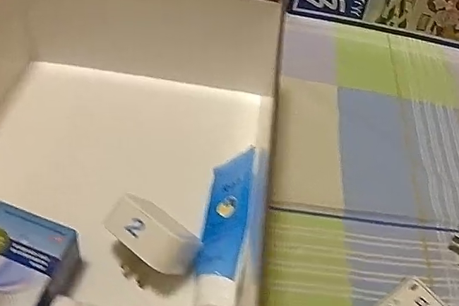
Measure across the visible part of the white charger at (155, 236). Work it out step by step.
Actual size ≈ 6.4 cm
Endpoints: (115, 204), (190, 265)
Size in pixels = √((190 − 115)² + (265 − 204)²) = 97 px
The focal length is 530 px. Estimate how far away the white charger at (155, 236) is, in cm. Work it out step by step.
Distance from the camera = focal length × actual size / size in pixels = 530 × 6.4 / 97 = 35.0 cm
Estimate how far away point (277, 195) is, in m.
0.436
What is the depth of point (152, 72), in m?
0.489
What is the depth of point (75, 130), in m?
0.436
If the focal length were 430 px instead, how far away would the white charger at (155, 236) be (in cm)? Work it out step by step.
Distance from the camera = focal length × actual size / size in pixels = 430 × 6.4 / 97 = 28.4 cm
